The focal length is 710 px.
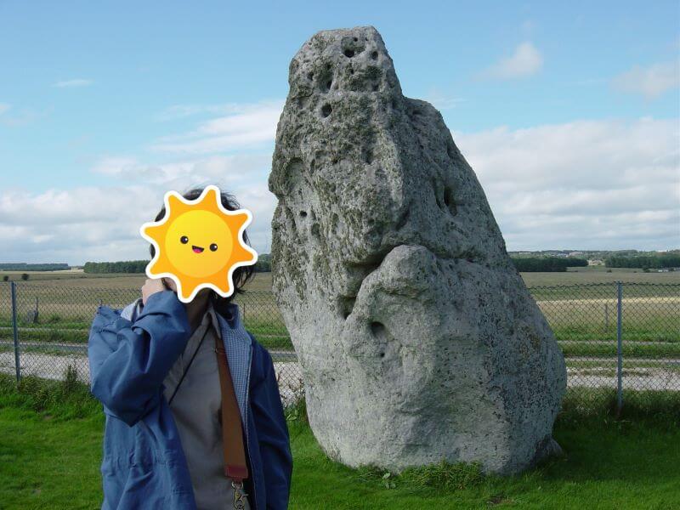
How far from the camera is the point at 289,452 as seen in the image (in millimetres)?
3188

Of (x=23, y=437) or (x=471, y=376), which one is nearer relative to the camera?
(x=471, y=376)

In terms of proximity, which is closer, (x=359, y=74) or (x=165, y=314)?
(x=165, y=314)

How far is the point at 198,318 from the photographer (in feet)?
9.54

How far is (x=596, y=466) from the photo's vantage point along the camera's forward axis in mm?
7348

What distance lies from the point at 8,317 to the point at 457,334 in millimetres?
25062

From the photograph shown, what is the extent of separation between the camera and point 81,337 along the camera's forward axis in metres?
18.6

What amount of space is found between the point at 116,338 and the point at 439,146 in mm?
4900

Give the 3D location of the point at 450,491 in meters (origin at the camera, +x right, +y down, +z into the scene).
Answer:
(1.03, 2.20, 6.57)

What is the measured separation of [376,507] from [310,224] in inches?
109

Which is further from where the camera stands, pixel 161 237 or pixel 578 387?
pixel 578 387

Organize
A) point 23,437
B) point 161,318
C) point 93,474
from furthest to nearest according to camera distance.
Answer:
point 23,437
point 93,474
point 161,318

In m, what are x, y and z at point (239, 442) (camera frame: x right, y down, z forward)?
(-0.41, 0.76, 2.86)

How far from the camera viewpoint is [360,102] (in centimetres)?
652

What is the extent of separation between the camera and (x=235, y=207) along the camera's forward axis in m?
2.96

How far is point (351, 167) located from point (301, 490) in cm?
316

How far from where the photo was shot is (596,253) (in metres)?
72.1

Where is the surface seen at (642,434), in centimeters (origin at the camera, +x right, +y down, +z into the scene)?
(358, 213, 835)

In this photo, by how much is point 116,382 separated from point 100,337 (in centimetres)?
27

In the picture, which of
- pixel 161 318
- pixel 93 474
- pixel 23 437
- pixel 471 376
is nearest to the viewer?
pixel 161 318

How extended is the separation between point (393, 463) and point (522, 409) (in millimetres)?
1349

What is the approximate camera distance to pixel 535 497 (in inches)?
257

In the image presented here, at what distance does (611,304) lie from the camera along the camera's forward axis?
2353 cm
